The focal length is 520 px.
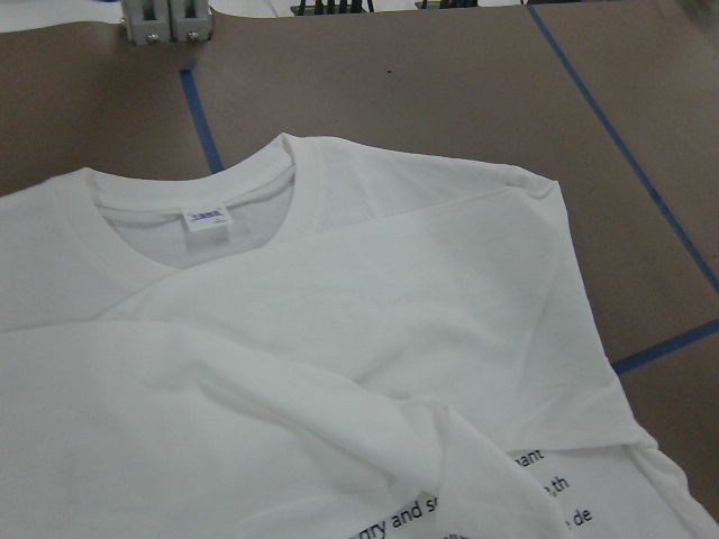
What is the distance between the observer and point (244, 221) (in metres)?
0.39

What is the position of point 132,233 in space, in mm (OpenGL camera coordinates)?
(-160, 28, -366)

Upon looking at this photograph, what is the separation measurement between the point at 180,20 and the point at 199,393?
0.30 meters

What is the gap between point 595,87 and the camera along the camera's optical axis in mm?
569

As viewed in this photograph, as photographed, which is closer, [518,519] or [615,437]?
[518,519]

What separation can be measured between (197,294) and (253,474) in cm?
12.4

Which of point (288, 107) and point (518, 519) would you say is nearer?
point (518, 519)

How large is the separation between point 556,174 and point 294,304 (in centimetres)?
28.8

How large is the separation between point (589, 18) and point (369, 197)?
1.356 ft

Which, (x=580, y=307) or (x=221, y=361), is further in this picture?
(x=580, y=307)

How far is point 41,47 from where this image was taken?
417 millimetres

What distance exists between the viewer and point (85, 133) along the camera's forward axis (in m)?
0.39

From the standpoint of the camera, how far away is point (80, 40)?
42.8 centimetres

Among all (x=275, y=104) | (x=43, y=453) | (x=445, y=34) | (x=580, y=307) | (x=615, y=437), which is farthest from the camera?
(x=445, y=34)

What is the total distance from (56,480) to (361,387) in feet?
0.61

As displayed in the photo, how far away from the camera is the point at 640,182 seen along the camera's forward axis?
1.698ft

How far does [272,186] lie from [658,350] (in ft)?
1.12

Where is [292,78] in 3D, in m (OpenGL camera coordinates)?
(-0.060, 0.174, -0.468)

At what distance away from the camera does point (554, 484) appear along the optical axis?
0.35 m

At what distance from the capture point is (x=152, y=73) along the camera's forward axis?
16.98 inches

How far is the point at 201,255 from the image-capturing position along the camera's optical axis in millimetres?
371

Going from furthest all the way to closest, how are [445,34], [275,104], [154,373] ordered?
[445,34] → [275,104] → [154,373]

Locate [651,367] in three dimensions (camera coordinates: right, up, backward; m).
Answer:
(0.234, -0.077, -0.420)
